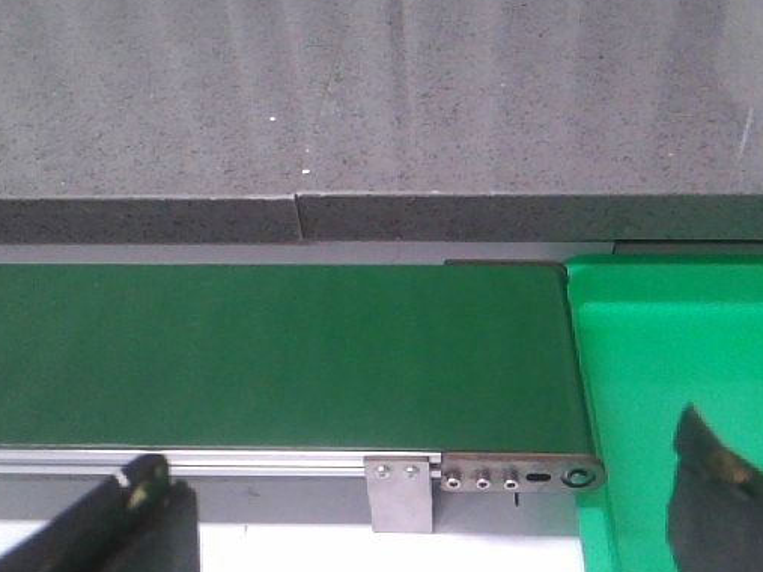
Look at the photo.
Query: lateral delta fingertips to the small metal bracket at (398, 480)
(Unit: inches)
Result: 0.5 in left
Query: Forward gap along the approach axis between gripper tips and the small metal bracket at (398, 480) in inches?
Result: approx. 8.9 in
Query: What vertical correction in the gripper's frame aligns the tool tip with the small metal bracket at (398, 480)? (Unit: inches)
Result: 6.0 in down
